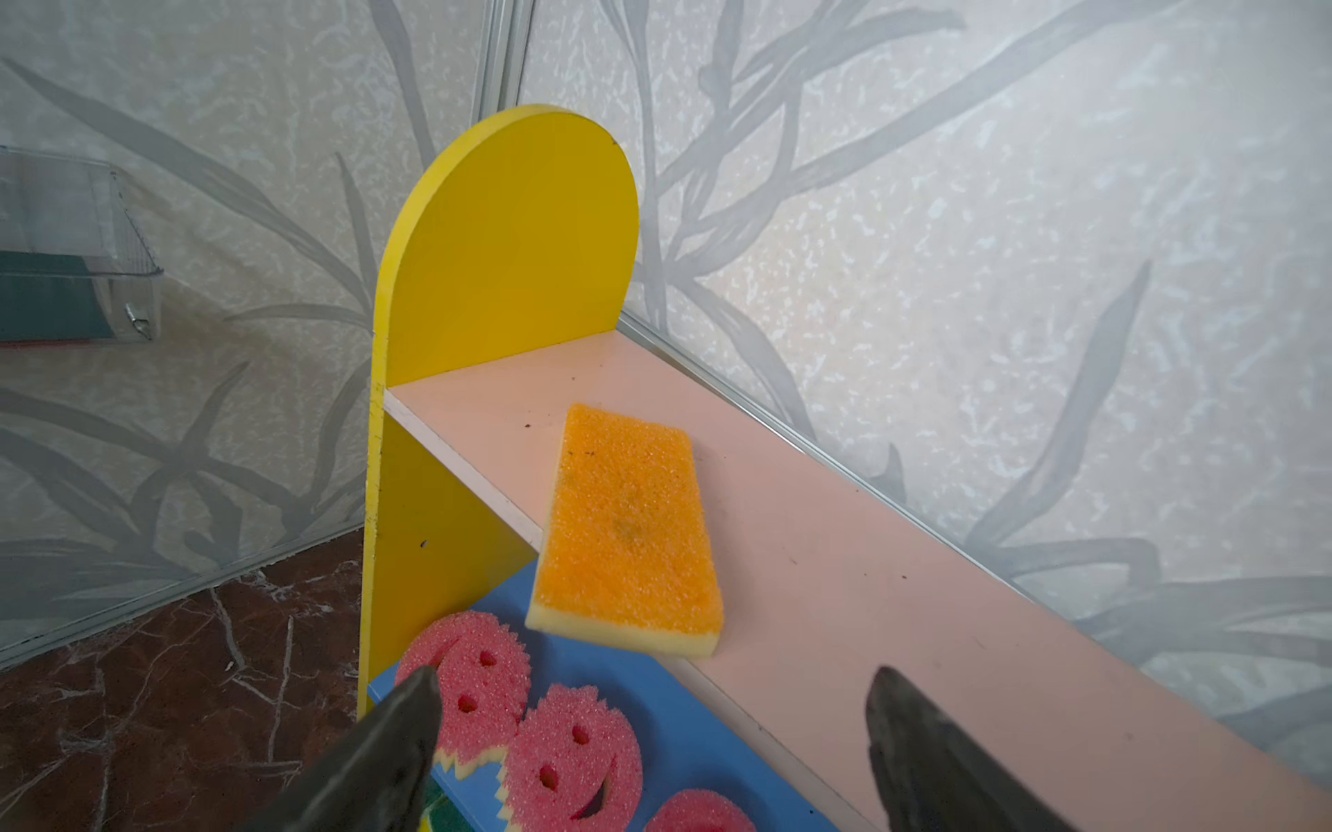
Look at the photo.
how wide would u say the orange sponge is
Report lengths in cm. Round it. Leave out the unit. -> 7
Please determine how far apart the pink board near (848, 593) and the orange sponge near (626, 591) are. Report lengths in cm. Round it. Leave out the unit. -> 13
